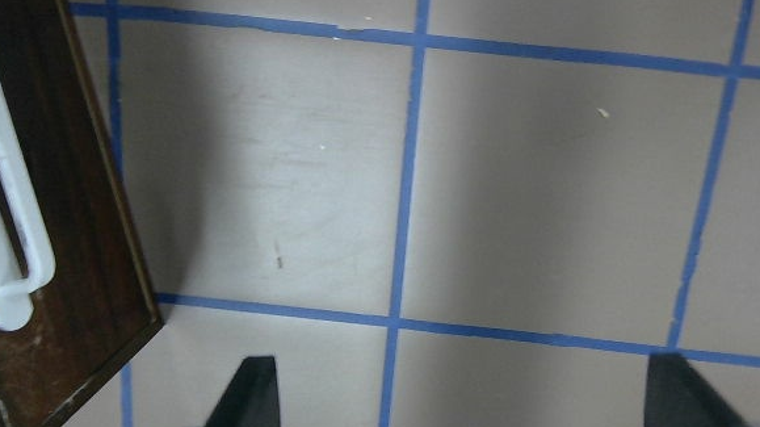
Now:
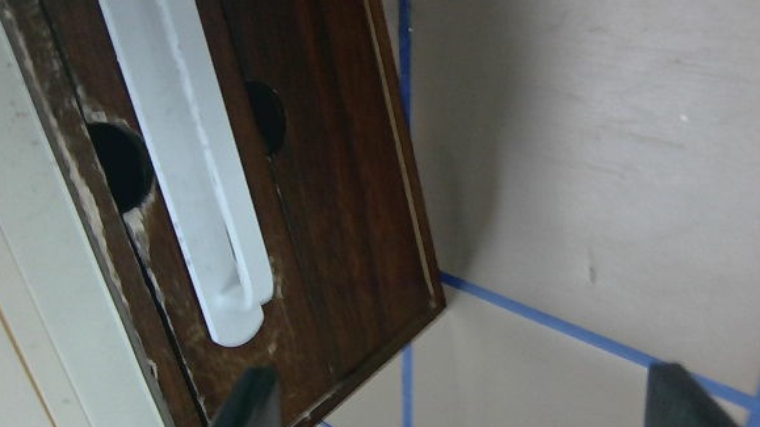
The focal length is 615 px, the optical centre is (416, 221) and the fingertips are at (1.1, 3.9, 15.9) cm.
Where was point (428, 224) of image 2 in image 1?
[143, 253]
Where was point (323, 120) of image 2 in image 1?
[59, 162]
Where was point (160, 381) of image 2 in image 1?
out of view
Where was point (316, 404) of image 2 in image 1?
[76, 391]
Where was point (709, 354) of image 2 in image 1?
[359, 296]
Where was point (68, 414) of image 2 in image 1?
out of view
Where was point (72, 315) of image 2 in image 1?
out of view
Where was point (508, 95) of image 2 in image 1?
[205, 143]
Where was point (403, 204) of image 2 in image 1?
[122, 236]
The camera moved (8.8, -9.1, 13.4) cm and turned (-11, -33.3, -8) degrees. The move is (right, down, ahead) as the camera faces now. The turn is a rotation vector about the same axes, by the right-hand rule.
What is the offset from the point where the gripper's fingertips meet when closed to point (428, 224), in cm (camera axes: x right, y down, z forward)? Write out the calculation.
In image 1: (143, 253)
Lens distortion: small
Corrected for the turn = (143, 253) rotated by (11, 33.3, 8) degrees = (523, 122)
Shift in y = 122 - 224 = -102 px
Pixels from centre = 122 - 221 = -99 px
Depth = (focal length * move down - pixels from centre * move ahead) / shift = (615 * (-9.1) - (-99) * 13.4) / (-102) = (-5596.5 - (-1326.6)) / (-102) = -4269.9 / (-102) = 41.9 cm
Right of the camera = (x - centre x) * depth / focal length = (428 - 416) * 41.9 / 615 = 0.8 cm
Down from the camera = (y - centre y) * depth / focal length = (224 - 221) * 41.9 / 615 = 0.2 cm
From the fingertips = (right, down, depth) - fingertips = (0.8, 0.2, 41.9) - (1.1, 3.9, 15.9) = (-0.3, -3.7, 26.0) cm
Between the fingers? no
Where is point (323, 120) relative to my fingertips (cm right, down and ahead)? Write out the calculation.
In image 1: (59, 162)
Lens distortion: small
Corrected for the turn = (59, 162) rotated by (11, 33.3, 8) degrees = (463, 31)
Shift in x = 463 - 323 = 140 px
Pixels from centre = 463 - 416 = 47 px
Depth = (focal length * move right - pixels from centre * move ahead) / shift = (615 * 8.8 - 47 * 13.4) / 140 = (5412 - 629.8) / 140 = 4782.2 / 140 = 34.2 cm
Right of the camera = (x - centre x) * depth / focal length = (323 - 416) * 34.2 / 615 = -5.2 cm
Down from the camera = (y - centre y) * depth / focal length = (120 - 221) * 34.2 / 615 = -5.6 cm
From the fingertips = (right, down, depth) - fingertips = (-5.2, -5.6, 34.2) - (1.1, 3.9, 15.9) = (-6.3, -9.5, 18.3) cm
Between the fingers? no
